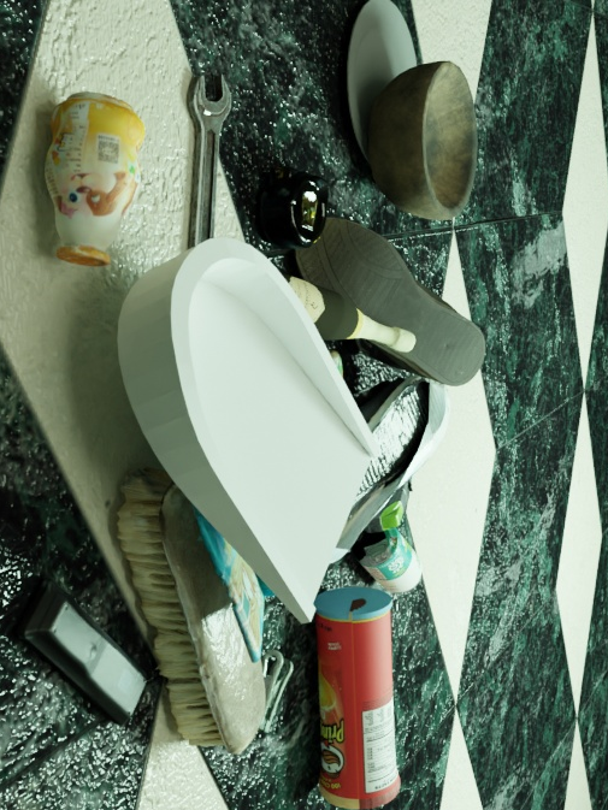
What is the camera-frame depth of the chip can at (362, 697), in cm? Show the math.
Edge pixels: (353, 587), (360, 809)
Physical span across the line of sight ≈ 23.3 cm
Apparent span = √((360 − 353)² + (809 − 587)²) = 222 px
Focal length ≈ 1100 px
Depth = focal length × physical span / apparent span = 1100 × 23.3 / 222 = 115.5 cm
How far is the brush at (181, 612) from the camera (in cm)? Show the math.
Edge pixels: (148, 470), (235, 752)
Physical span across the line of sight ≈ 24.0 cm
Apparent span = √((235 − 148)² + (752 − 470)²) = 295 px
Depth = focal length × physical span / apparent span = 1100 × 24.0 / 295 = 89.5 cm
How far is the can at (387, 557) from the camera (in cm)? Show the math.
Edge pixels: (378, 540), (405, 592)
Physical span across the line of sight ≈ 6.6 cm
Apparent span = √((405 − 378)² + (592 − 540)²) = 59 px
Depth = focal length × physical span / apparent span = 1100 × 6.6 / 59 = 123.1 cm
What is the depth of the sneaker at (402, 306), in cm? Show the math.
Edge pixels: (313, 242), (463, 384)
Physical span across the line of sight ≈ 20.9 cm
Apparent span = √((463 − 313)² + (384 − 242)²) = 207 px
Depth = focal length × physical span / apparent span = 1100 × 20.9 / 207 = 111.1 cm
